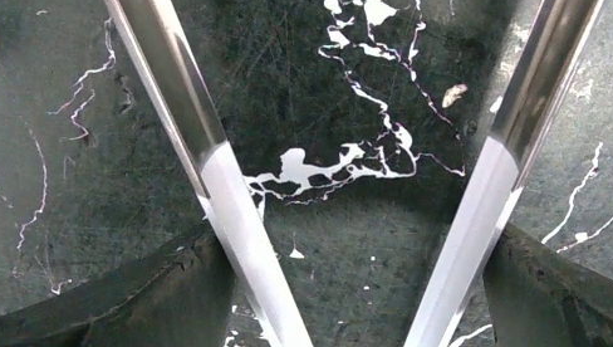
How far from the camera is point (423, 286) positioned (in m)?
0.165

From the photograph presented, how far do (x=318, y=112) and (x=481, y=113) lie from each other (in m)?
0.040

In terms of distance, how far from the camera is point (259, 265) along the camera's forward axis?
148 millimetres

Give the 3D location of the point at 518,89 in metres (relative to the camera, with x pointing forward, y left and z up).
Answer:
(0.113, -0.046, 0.018)

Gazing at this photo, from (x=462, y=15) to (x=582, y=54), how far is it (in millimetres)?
30

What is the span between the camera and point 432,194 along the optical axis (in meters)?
0.144

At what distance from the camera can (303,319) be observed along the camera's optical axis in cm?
17.6

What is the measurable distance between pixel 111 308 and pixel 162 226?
0.071 metres

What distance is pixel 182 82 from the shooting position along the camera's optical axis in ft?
0.397

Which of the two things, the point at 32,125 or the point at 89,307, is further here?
the point at 32,125

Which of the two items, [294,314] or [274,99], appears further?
[294,314]

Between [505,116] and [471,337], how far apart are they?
0.091 m

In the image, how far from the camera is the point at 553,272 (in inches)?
3.78

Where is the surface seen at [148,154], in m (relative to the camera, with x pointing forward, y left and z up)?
(0.142, 0.039, 0.005)

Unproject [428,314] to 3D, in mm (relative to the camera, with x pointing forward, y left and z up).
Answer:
(151, -35, -40)

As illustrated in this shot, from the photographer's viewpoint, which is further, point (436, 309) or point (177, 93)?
point (436, 309)

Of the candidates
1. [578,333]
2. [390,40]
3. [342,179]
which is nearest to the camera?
[578,333]

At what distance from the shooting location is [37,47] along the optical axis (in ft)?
0.418

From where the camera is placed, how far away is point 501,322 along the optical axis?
122mm

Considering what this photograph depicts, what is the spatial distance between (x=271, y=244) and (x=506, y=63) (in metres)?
0.081

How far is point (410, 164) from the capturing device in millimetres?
139

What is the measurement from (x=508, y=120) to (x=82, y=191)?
0.110 meters

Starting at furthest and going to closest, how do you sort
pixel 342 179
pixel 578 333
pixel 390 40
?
pixel 342 179 → pixel 390 40 → pixel 578 333
